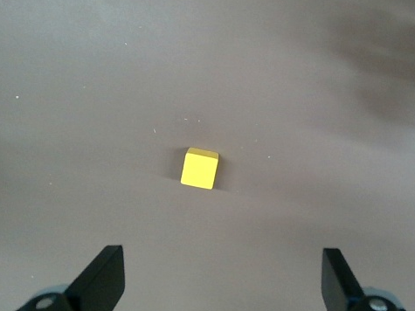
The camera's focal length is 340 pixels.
| forward gap from fingertips along the gripper's pointing direction to the block at x=200, y=170 | 0.35 m. |
| the block at x=200, y=170 horizontal side vs hand | Left. |
